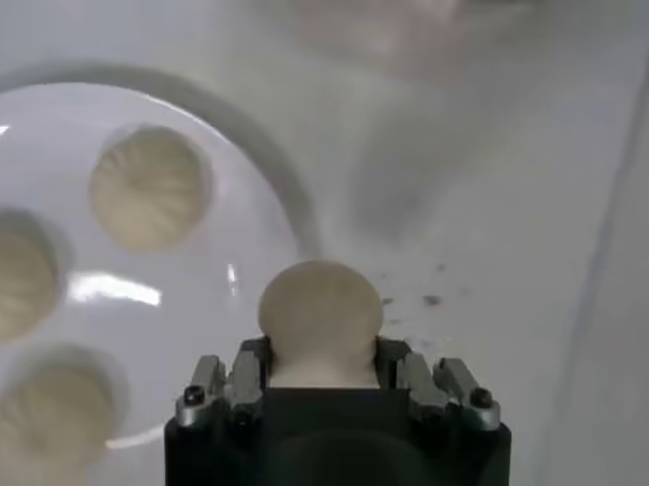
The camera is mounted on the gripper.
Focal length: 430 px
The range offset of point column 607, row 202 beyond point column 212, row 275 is 8.2 centimeters.
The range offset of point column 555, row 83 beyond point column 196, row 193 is 7.2 centimeters.
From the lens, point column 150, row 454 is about 37.9 centimeters away.
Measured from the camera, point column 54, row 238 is 34.2 centimeters away.
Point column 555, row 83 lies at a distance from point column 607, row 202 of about 13.3 centimeters.
